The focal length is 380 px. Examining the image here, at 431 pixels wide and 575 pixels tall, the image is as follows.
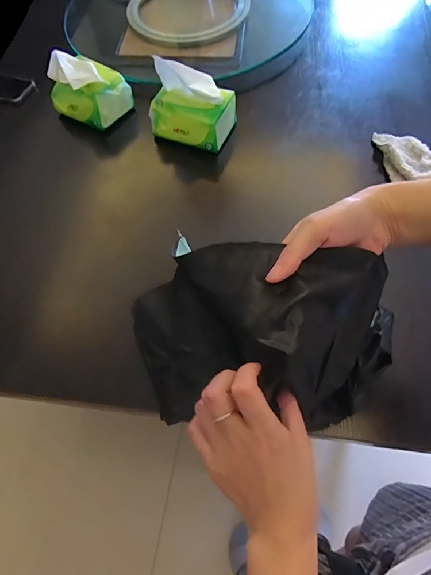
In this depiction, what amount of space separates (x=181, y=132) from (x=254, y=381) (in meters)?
0.55

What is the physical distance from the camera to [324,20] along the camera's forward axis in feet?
3.04

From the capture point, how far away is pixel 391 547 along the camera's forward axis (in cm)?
36.0

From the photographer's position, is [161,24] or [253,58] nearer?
[253,58]

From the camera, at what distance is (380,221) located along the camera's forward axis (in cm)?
30.5

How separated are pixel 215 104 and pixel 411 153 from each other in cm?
35.7

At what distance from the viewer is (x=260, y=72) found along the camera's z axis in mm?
859

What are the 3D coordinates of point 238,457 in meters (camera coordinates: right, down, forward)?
(0.016, 0.124, 0.272)

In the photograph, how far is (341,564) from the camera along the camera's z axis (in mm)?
369

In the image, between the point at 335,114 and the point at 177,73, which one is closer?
the point at 177,73

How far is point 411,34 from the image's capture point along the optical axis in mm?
896

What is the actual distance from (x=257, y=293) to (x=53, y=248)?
0.50 meters

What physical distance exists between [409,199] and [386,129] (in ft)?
1.73

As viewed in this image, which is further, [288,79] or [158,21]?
[158,21]

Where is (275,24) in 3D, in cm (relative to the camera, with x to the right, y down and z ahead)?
(15.2, -66.3, 96.5)

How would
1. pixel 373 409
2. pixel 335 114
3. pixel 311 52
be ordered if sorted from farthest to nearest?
1. pixel 311 52
2. pixel 335 114
3. pixel 373 409

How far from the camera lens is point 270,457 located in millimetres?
262

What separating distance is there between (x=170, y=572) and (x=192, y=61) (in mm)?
1388

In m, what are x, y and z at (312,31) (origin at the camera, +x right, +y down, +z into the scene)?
(0.236, -0.620, 0.927)

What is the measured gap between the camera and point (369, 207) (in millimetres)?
302

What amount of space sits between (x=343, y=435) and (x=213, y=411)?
10.21 inches

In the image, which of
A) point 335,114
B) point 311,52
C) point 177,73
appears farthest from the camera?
point 311,52

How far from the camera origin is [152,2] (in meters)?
1.04
